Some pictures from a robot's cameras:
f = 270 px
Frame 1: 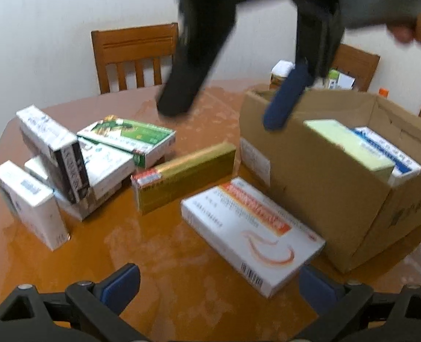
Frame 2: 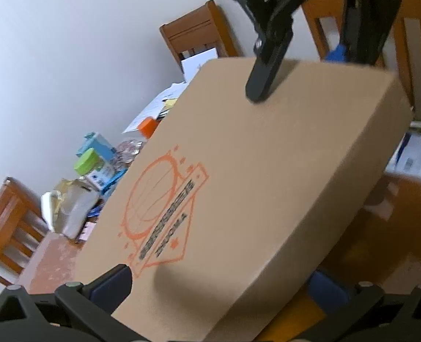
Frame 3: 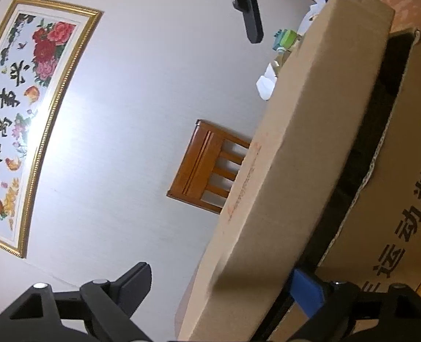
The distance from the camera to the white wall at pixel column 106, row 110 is 1.22 m.
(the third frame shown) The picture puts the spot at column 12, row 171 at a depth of 1.19 m.
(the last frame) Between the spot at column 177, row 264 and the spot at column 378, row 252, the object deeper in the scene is the spot at column 177, row 264.
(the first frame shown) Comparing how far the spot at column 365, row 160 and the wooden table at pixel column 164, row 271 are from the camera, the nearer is the wooden table at pixel column 164, row 271.
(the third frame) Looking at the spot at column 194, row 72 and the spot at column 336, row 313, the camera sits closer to the spot at column 336, row 313.
